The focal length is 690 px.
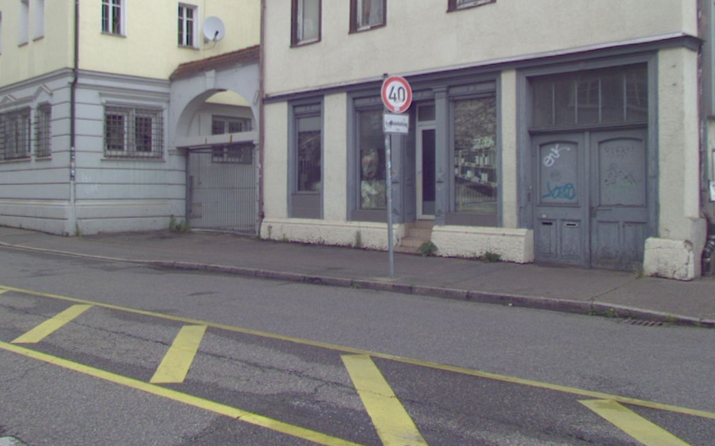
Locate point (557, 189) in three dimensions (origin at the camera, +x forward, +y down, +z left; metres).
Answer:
(12.64, -0.60, -3.55)

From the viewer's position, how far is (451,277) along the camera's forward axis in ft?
36.9

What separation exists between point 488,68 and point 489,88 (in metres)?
0.40

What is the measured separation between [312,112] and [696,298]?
9546 millimetres

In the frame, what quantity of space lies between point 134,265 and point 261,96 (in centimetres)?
594

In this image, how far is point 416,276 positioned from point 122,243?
30.1 ft

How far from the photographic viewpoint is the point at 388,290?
34.8ft

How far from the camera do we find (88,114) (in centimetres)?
1865

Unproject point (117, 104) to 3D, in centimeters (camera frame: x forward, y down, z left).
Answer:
(1922, -333, 700)

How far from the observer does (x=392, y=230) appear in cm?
1469

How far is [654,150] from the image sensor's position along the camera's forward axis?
36.9 ft

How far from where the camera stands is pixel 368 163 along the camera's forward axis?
50.8 ft

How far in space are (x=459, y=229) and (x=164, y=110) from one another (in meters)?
10.9

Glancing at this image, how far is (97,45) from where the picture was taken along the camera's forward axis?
18564mm

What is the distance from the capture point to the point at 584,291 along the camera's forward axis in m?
9.81

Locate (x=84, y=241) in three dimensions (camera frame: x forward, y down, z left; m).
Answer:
(17.81, 0.48, 7.30)

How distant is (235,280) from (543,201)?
5712 millimetres

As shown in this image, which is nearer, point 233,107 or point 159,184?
point 159,184

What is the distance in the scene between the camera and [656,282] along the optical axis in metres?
10.6

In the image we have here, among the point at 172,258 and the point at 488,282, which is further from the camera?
the point at 172,258

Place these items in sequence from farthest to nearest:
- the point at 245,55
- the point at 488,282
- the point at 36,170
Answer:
the point at 36,170
the point at 245,55
the point at 488,282

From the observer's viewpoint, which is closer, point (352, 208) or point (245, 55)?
point (352, 208)

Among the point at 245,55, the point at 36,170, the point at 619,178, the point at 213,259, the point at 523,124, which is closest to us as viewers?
the point at 619,178
